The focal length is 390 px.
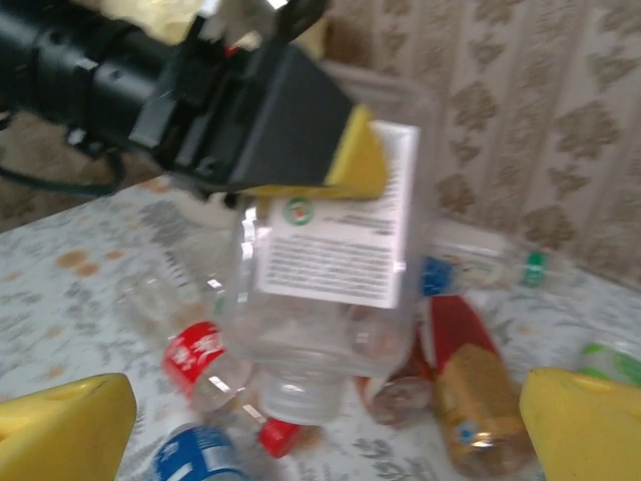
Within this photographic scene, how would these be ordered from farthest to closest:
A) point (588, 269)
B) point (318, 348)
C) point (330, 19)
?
1. point (330, 19)
2. point (588, 269)
3. point (318, 348)

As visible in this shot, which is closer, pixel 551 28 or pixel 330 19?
pixel 551 28

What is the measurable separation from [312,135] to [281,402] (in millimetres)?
116

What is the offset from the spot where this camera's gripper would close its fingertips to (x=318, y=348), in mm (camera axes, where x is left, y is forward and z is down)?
(3, 74, 11)

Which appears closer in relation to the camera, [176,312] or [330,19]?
[176,312]

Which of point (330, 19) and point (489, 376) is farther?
point (330, 19)

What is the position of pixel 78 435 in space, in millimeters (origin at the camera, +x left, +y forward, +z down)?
(47, 74, 37)

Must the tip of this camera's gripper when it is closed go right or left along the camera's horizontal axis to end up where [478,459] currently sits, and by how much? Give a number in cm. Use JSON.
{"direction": "right", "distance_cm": 10.4}

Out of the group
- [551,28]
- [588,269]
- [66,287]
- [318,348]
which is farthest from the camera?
[588,269]

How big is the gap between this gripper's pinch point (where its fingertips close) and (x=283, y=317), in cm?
7.7

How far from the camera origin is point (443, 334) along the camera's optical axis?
32.9 centimetres

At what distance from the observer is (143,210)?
62.4 cm

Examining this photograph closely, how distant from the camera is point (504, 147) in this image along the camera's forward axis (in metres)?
0.534

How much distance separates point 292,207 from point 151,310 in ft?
1.116

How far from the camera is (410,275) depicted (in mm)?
177

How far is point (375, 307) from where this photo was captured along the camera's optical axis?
0.173 m

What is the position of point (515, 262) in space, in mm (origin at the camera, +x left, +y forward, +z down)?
(-220, 446, 25)

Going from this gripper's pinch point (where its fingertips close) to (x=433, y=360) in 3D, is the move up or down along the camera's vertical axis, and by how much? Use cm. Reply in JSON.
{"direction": "down", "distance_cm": 6.2}

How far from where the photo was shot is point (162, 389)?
36.0 centimetres

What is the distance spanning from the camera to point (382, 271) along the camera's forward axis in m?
0.173

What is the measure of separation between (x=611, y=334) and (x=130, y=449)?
1.566 ft

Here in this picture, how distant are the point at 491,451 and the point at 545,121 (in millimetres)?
402

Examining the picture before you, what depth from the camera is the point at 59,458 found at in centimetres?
6.9

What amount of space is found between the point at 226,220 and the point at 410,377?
364 millimetres

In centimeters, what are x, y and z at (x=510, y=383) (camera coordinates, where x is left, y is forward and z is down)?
(-14.2, 29.5, 10.9)

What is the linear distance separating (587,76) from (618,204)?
157 mm

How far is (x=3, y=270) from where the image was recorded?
50.4 centimetres
